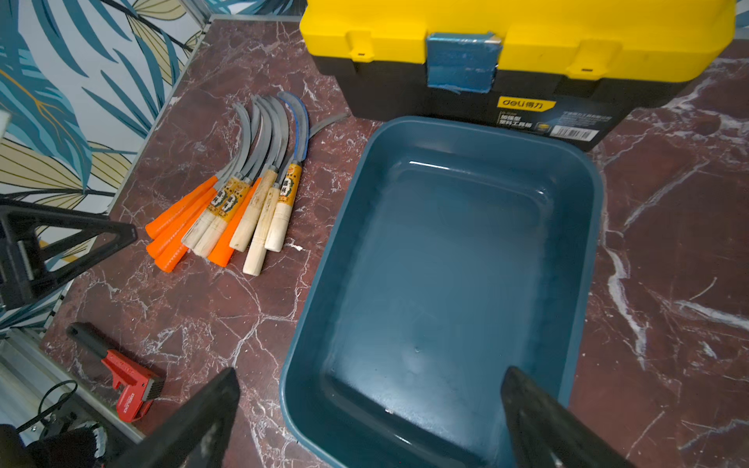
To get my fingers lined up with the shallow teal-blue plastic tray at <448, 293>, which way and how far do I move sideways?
0.097 metres right
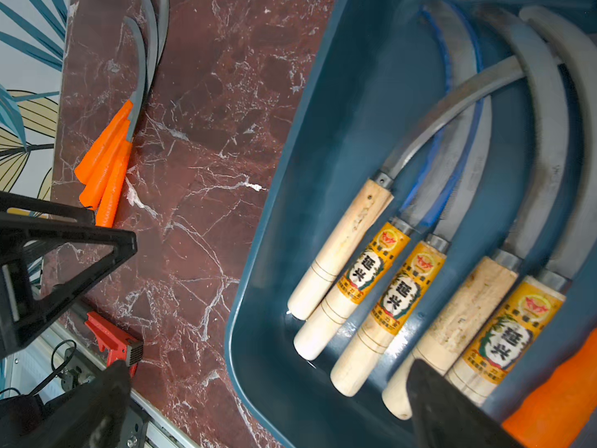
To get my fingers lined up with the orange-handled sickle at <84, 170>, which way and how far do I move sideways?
0.272 metres left
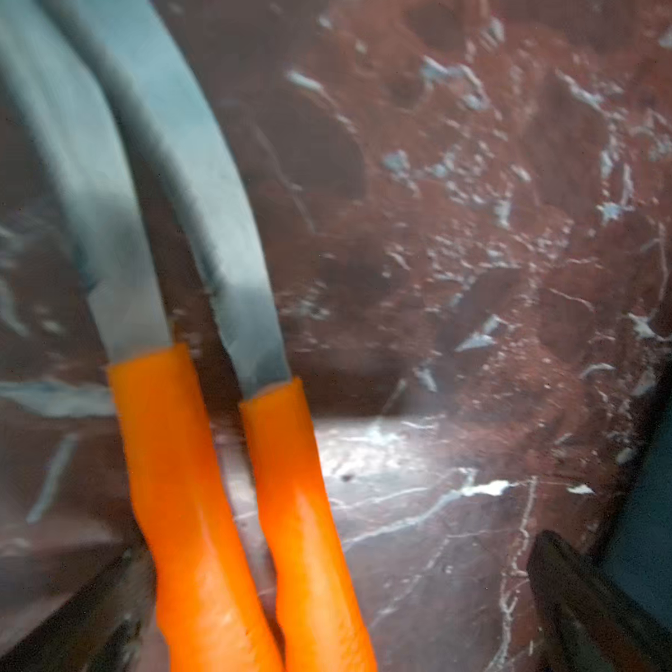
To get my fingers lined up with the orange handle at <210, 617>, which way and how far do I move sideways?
0.030 metres left
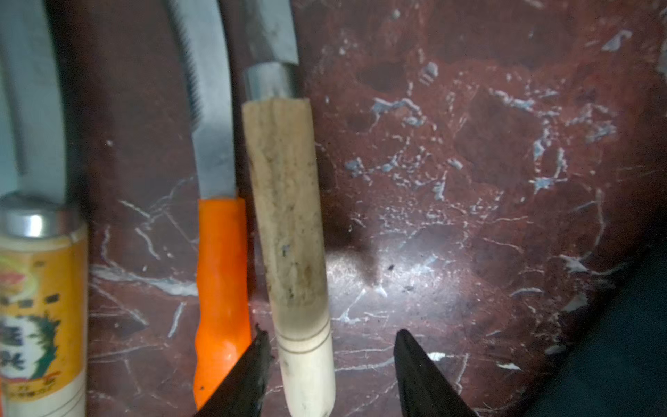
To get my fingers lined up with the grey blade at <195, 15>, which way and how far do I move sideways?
0.039 metres left
